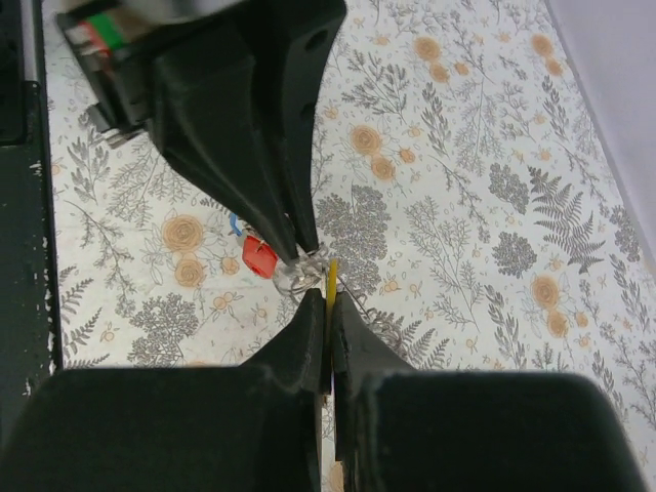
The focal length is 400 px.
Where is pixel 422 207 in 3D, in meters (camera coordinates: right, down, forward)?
(0.109, -0.052, 0.480)

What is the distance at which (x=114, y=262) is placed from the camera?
15.01 inches

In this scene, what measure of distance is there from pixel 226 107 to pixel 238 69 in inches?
0.52

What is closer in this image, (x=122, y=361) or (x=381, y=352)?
(x=381, y=352)

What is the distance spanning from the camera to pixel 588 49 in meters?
0.609

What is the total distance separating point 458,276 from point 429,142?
17.3 cm

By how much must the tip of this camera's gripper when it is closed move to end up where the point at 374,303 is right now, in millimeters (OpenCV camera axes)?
(47, 39, 284)

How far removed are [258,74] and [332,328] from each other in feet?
0.259

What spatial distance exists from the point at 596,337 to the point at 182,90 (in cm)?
55.8

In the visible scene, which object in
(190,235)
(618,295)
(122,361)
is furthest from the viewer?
(618,295)

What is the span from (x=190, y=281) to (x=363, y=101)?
300 mm

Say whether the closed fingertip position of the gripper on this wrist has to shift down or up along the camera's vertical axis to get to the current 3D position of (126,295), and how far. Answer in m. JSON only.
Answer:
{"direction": "down", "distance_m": 0.024}

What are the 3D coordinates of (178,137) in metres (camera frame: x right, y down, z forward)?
(-0.058, -0.043, 0.151)

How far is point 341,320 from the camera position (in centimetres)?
10.9

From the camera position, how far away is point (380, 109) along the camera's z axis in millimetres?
504

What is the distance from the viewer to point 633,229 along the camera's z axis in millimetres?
554

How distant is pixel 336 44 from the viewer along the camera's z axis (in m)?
0.515

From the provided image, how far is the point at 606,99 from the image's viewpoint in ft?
1.953

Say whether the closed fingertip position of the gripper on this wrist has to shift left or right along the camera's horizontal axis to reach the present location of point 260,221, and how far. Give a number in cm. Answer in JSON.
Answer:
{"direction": "left", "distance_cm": 2.9}

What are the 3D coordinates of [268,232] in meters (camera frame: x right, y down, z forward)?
(-0.027, -0.008, 0.173)

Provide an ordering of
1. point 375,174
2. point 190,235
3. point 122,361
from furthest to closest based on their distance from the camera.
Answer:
point 375,174, point 190,235, point 122,361

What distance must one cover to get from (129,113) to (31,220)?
337 mm

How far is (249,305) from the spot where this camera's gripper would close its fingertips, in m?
0.267

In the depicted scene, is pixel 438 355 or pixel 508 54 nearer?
pixel 438 355

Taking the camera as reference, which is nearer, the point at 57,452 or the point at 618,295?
the point at 57,452

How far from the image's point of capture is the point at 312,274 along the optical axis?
0.188m

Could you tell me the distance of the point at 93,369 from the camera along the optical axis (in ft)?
0.114
